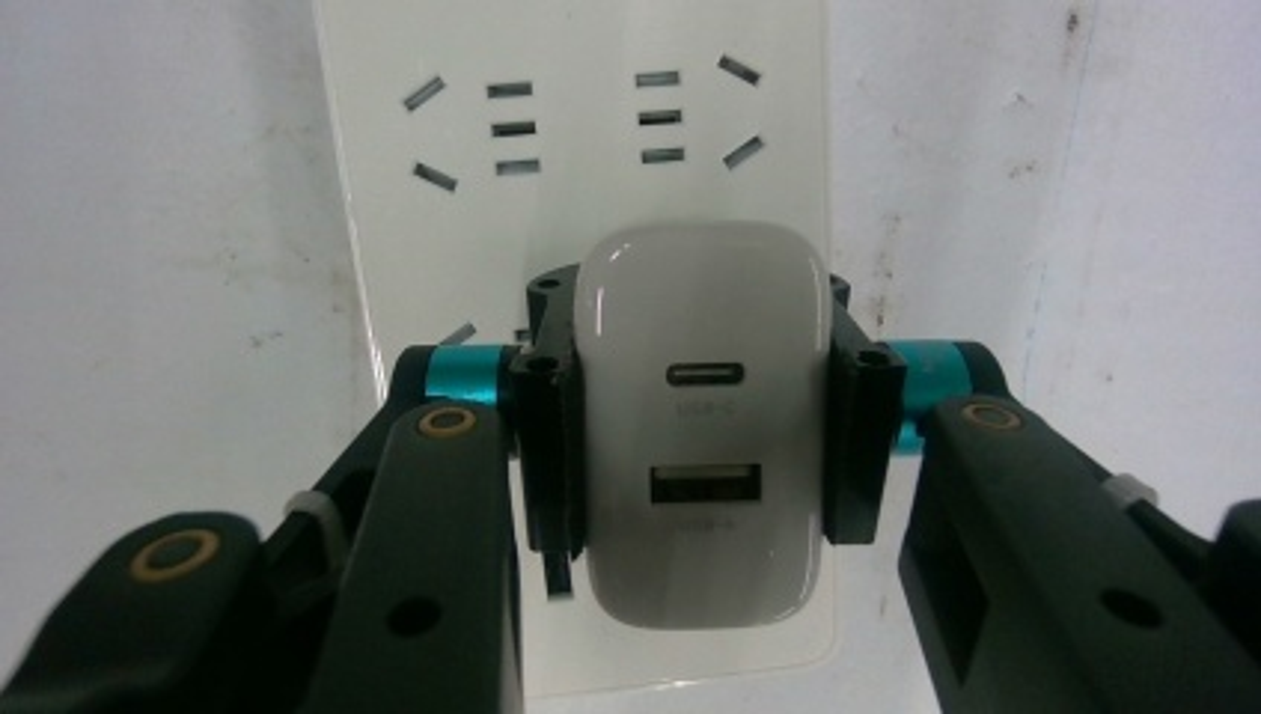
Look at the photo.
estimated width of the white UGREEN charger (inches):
1.2
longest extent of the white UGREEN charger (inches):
2.2
